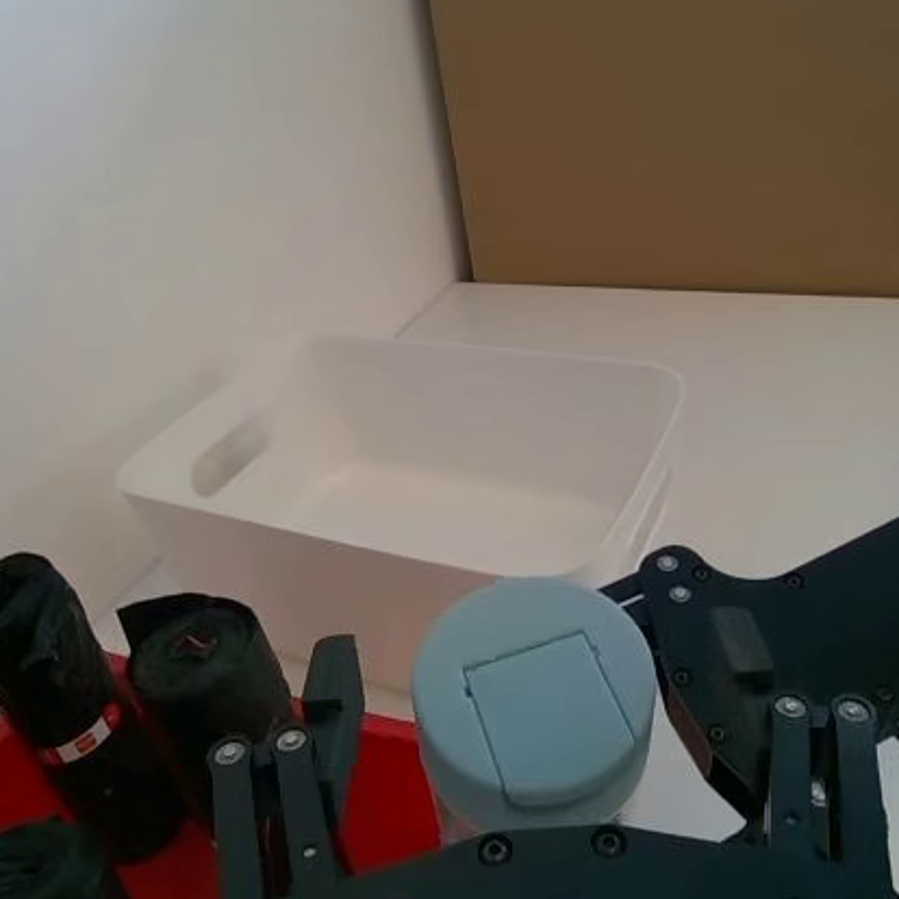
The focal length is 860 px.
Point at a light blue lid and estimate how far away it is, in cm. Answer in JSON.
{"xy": [535, 669], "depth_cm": 17.3}
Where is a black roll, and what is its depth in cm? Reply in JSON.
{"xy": [14, 622], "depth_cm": 32.4}
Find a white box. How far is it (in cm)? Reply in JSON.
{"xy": [344, 491], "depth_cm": 63.3}
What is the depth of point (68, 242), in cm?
52.1
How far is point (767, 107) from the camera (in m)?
0.753
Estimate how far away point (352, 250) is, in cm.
78.4
